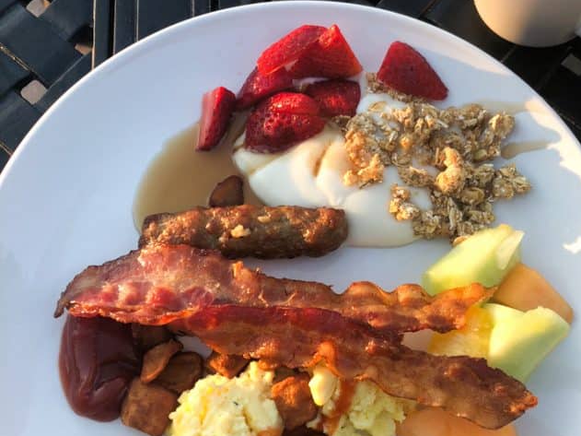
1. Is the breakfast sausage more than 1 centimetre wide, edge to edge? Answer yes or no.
Yes
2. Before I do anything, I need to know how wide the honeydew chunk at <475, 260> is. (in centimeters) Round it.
About 2 centimetres
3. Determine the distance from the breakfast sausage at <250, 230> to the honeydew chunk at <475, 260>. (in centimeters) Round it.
About 10 centimetres
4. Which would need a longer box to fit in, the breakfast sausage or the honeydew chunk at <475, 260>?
The breakfast sausage
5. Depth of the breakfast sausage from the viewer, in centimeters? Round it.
About 50 centimetres
